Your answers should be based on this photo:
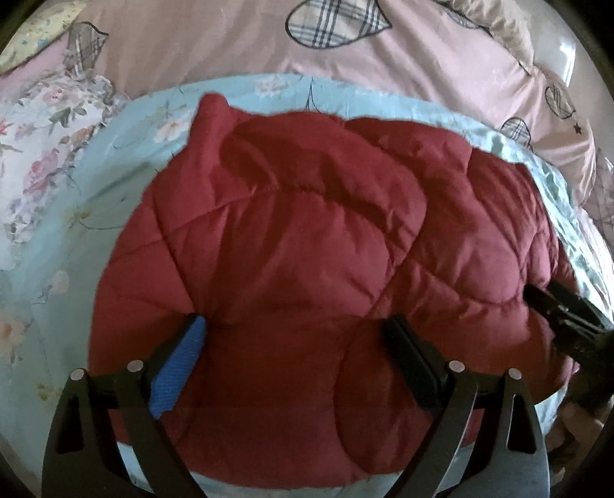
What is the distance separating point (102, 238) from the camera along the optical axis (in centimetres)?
20.5

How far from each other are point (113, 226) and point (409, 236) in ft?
0.955

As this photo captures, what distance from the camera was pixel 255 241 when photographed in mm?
110

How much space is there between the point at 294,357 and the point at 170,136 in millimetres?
359

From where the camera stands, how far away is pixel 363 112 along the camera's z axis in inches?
13.51

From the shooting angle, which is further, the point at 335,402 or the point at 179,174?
the point at 179,174

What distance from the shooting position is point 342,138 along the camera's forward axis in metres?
0.161

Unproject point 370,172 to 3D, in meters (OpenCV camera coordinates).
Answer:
(0.045, -0.048, 0.134)

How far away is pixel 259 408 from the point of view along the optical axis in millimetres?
79

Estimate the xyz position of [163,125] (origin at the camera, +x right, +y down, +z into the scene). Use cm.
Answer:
(-21.7, -20.7, 30.7)

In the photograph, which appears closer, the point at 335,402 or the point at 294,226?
the point at 335,402

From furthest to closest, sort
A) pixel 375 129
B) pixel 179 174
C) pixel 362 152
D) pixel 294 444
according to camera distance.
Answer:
pixel 375 129
pixel 362 152
pixel 179 174
pixel 294 444

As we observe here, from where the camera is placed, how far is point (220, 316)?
3.88 inches

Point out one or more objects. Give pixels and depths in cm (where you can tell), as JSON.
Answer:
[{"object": "dark red quilted puffer jacket", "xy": [307, 249], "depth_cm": 10.8}, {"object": "floral pillow", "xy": [42, 161]}, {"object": "light blue floral sheet", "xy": [77, 238]}]

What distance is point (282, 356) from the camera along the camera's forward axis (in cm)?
9.0

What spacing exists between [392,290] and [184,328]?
0.308 ft

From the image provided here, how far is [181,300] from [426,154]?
206mm

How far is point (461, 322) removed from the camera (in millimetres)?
91
